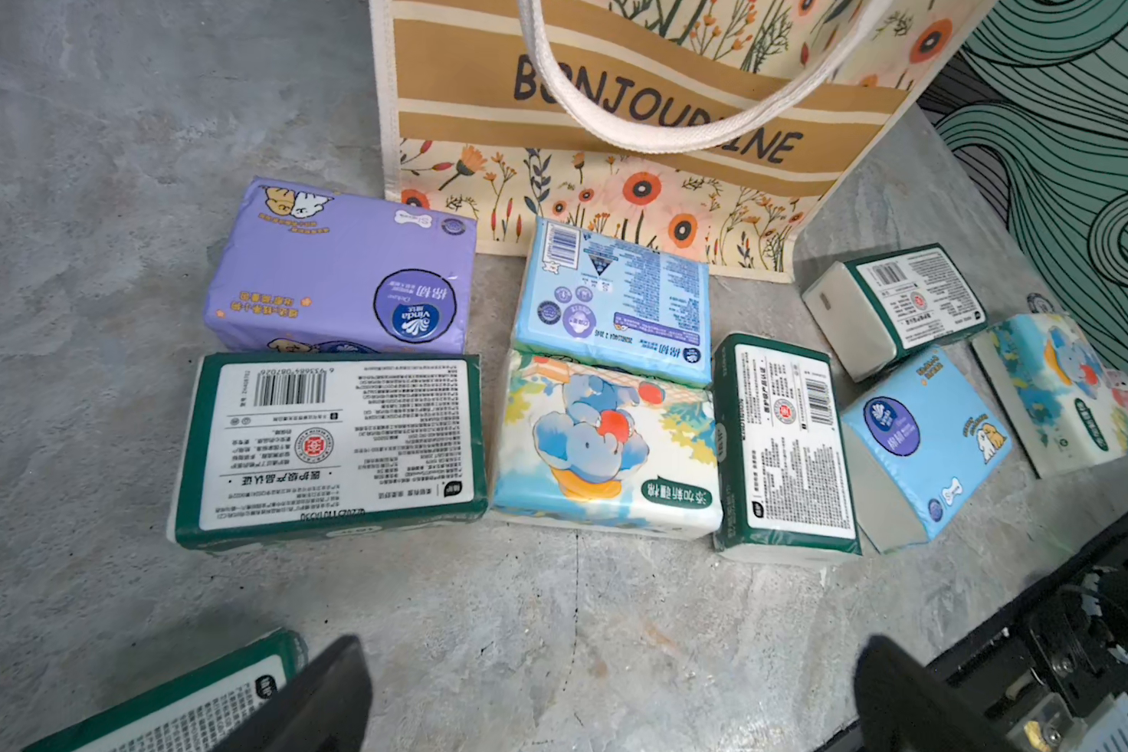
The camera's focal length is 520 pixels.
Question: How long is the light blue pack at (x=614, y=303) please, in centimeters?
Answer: about 13.0 centimeters

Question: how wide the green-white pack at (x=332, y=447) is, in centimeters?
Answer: about 8.7 centimeters

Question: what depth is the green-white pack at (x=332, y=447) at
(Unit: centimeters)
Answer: about 26.0 centimeters

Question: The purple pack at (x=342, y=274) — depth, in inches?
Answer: about 11.7 inches

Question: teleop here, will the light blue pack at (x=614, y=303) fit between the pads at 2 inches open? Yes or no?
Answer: no

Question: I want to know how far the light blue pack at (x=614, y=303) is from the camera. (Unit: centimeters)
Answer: about 34.6 centimeters

